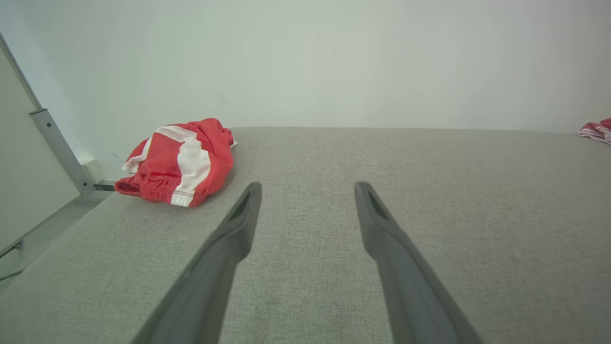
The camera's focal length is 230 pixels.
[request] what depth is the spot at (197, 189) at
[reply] 267 mm from the camera.
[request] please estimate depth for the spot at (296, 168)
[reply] Looks like 333 mm.
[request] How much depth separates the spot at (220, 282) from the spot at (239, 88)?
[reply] 571 mm.
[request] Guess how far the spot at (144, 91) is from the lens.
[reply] The spot at (144, 91) sits about 674 mm away.
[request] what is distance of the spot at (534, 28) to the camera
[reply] Around 488 mm.
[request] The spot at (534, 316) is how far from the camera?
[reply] 166 mm, roughly.
